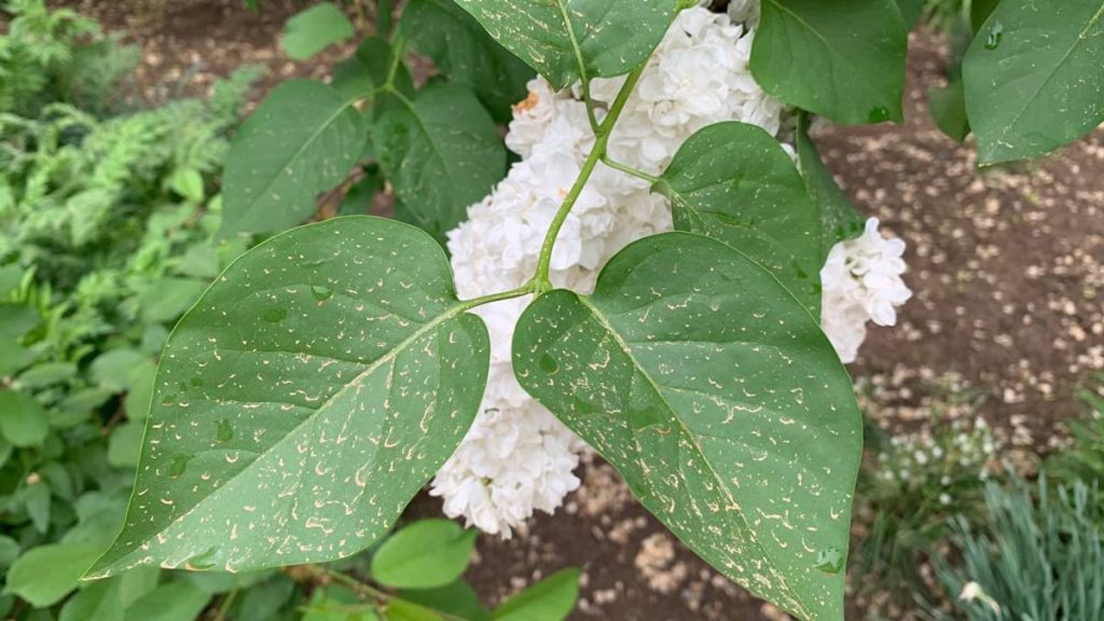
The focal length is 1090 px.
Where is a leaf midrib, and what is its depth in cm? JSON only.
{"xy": [293, 430], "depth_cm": 20.0}
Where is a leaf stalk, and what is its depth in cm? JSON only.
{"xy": [582, 180], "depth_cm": 22.4}
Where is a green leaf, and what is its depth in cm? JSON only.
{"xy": [304, 402], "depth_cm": 20.1}
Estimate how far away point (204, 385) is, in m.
0.196
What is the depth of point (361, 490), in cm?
19.5
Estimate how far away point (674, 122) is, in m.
0.248
